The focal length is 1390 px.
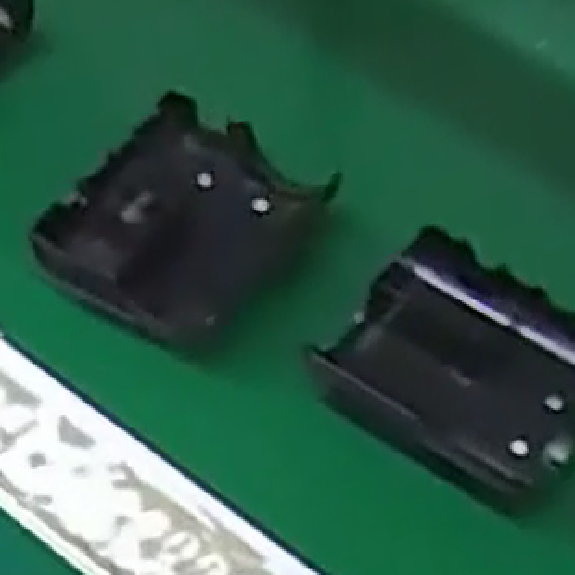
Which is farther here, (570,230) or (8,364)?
(570,230)

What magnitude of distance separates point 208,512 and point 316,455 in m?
0.054

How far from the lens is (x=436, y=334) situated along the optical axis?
0.423 metres

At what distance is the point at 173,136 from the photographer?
0.463 meters

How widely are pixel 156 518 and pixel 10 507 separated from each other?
4.1 cm

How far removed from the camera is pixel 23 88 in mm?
498

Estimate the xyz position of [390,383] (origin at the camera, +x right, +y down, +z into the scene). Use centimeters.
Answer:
(3.0, 2.8, 41.1)

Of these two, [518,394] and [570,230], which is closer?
[518,394]

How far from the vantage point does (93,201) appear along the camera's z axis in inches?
17.59

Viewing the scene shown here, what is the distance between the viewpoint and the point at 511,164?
502 mm

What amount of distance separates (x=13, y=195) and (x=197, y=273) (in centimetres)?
9.0

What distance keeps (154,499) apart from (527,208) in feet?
0.580

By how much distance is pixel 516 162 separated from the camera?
504 mm

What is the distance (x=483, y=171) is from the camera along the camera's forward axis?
0.500 m

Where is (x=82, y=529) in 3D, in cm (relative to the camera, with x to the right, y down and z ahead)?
(-5.7, 6.7, 38.8)

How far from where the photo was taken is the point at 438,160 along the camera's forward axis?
50.6 cm

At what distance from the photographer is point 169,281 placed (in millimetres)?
430

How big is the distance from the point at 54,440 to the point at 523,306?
0.146 m

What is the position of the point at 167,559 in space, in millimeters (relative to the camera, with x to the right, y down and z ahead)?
(-33, 75, 380)

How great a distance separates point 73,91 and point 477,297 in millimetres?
165
